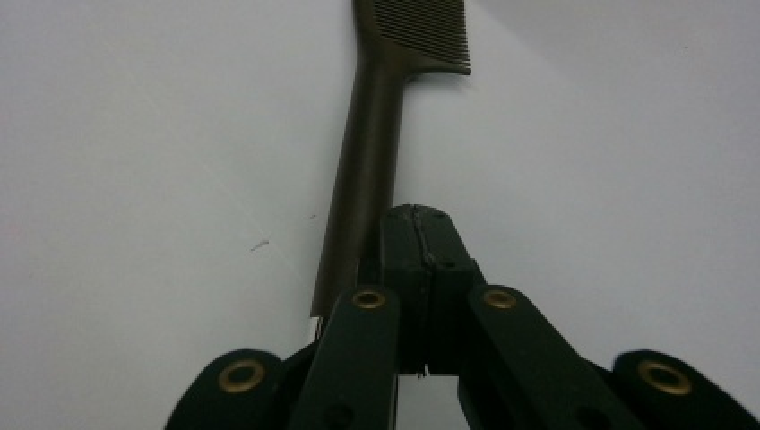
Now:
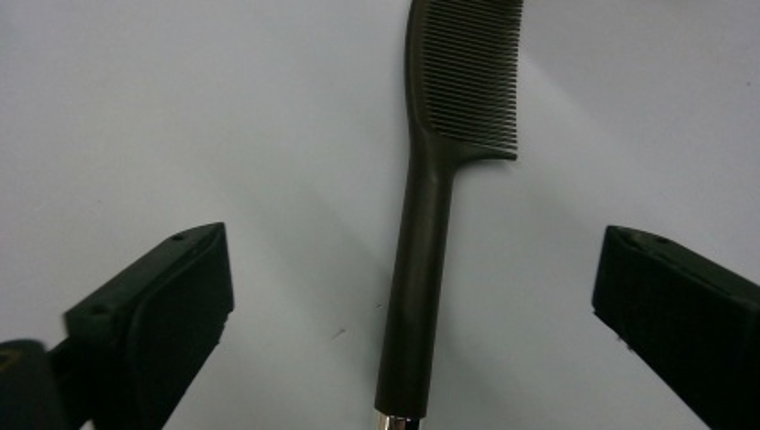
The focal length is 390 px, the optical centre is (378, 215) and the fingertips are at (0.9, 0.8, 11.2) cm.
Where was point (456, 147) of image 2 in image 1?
[405, 55]
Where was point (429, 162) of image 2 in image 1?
[377, 62]
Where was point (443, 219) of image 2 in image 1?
[392, 112]
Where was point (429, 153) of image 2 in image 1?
[376, 53]
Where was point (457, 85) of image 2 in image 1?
[409, 5]
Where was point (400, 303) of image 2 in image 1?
[348, 186]
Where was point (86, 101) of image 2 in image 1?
out of view
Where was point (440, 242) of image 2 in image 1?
[388, 133]
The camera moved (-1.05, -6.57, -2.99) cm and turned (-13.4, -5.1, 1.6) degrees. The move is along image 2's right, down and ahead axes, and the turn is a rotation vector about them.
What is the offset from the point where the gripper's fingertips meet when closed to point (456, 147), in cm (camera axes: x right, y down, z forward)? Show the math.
Same point in image 1: (405, 55)
Lens distortion: small
Without the rotation = (405, 55) rotated by (13.4, 5.1, -1.6) degrees = (440, -69)
Disparity in y = -69 − 147 = -216 px
Pixels from centre = -69 − 215 = -284 px
Depth = (focal length × move down − pixels from centre × move ahead) ÷ disparity = (390 × (-6.57) − (-284) × (-2.99)) ÷ (-216) = (-2562.3 − 849.16) ÷ (-216) = -3411.46 ÷ (-216) = 15.8 cm
Right of the camera = (x − centre x) × depth ÷ focal length = (456 − 378) × 15.8 ÷ 390 = 3.2 cm
Down from the camera = (y − centre y) × depth ÷ focal length = (147 − 215) × 15.8 ÷ 390 = -2.8 cm
From the fingertips = (right, down, depth) − fingertips = (3.2, -2.8, 15.8) − (0.9, 0.8, 11.2) = (2.3, -3.6, 4.6) cm
If I closed now, would that point be between the fingertips? no
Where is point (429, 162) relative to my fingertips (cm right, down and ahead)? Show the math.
Same point in image 1: (377, 62)
Lens distortion: small
Without the rotation = (377, 62) rotated by (13.4, 5.1, -1.6) degrees = (408, -58)
Disparity in y = -58 − 162 = -220 px
Pixels from centre = -58 − 215 = -273 px
Depth = (focal length × move down − pixels from centre × move ahead) ÷ disparity = (390 × (-6.57) − (-273) × (-2.99)) ÷ (-220) = (-2562.3 − 816.27) ÷ (-220) = -3378.57 ÷ (-220) = 15.4 cm
Right of the camera = (x − centre x) × depth ÷ focal length = (429 − 378) × 15.4 ÷ 390 = 2.0 cm
Down from the camera = (y − centre y) × depth ÷ focal length = (162 − 215) × 15.4 ÷ 390 = -2.1 cm
From the fingertips = (right, down, depth) − fingertips = (2.0, -2.1, 15.4) − (0.9, 0.8, 11.2) = (1.1, -2.9, 4.2) cm
If I closed now, would that point be between the fingertips? no
